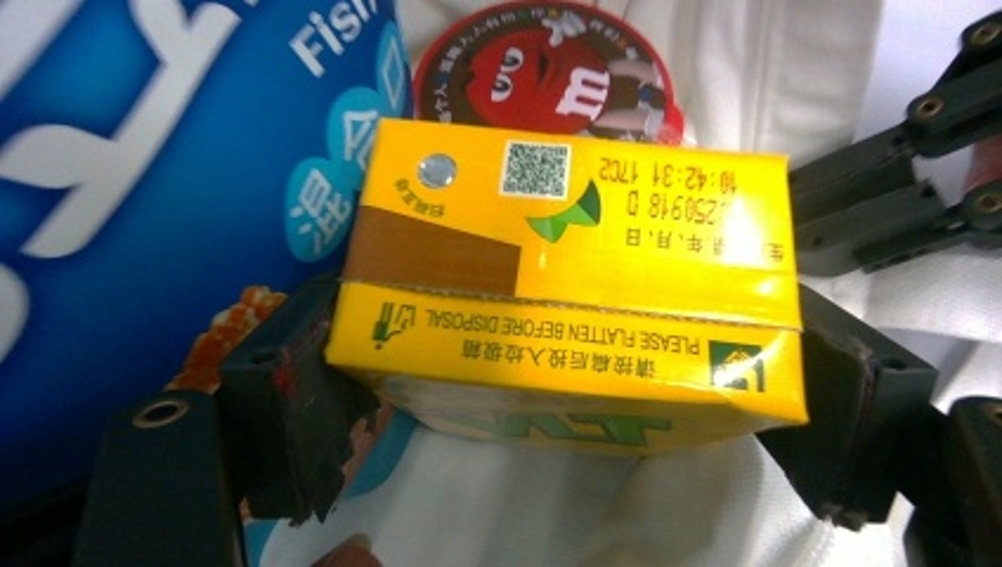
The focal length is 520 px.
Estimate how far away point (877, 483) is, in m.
0.072
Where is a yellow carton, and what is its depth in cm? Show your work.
Location: (568, 310)
Edge pixels: (346, 270), (798, 314)
Apparent size = sqrt((798 - 346)^2 + (314 - 270)^2) = 454 px
Actual size ≈ 6.1 cm
Distance from the camera = focal length * actual size / apparent size = 520 * 6.1 / 454 = 7.0 cm
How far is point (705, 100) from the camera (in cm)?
15.9
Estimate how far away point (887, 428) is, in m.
0.068
